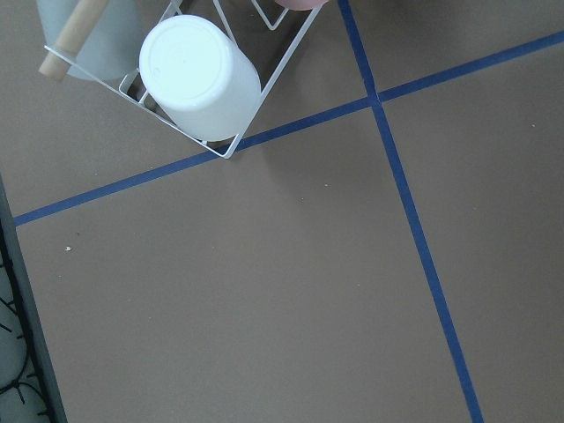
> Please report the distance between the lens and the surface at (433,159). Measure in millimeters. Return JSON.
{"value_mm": 381}
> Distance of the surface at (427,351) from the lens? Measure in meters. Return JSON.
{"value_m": 0.380}
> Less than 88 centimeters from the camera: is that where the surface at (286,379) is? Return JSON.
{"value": true}
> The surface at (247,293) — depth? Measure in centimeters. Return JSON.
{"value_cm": 40.3}
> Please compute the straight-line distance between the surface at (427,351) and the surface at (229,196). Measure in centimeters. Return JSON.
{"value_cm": 23.8}
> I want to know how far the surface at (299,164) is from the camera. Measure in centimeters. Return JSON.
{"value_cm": 39.8}
